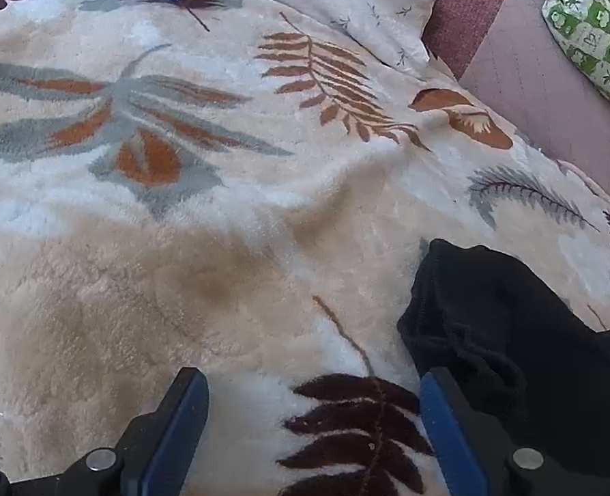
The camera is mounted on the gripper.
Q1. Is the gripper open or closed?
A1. The gripper is open.

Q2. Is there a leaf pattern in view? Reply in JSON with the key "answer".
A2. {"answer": "yes"}

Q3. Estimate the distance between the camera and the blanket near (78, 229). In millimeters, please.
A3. About 115 mm.

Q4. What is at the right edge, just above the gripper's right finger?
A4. a piece of black fabric

